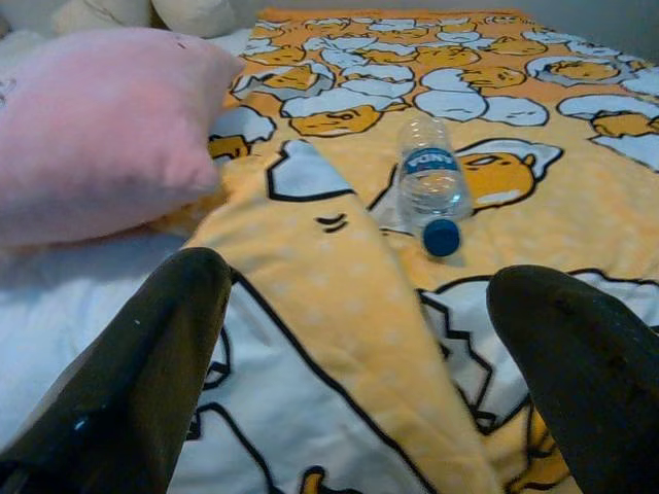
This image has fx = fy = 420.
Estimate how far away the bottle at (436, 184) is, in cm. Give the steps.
Physical span ≈ 5.9 cm
Endpoints: (397, 199), (462, 175)
Apparent span = sqrt((462 - 397)^2 + (199 - 175)^2) = 69 px
Distance = focal length * physical span / apparent span = 420 * 5.9 / 69 = 35.9 cm
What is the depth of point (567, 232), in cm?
35.3
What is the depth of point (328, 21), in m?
1.148
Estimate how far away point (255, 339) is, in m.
0.271
